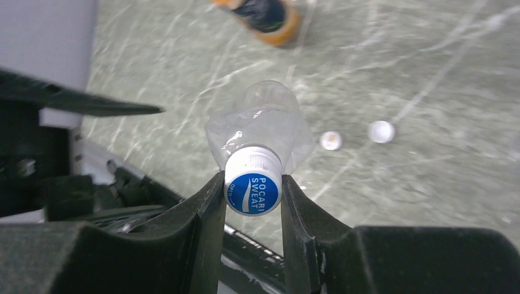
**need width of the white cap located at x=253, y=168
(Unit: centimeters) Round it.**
3 cm

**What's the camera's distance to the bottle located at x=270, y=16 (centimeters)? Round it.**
34 cm

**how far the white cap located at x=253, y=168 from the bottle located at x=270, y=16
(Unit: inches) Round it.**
11 in

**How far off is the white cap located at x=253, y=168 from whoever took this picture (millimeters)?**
126 mm

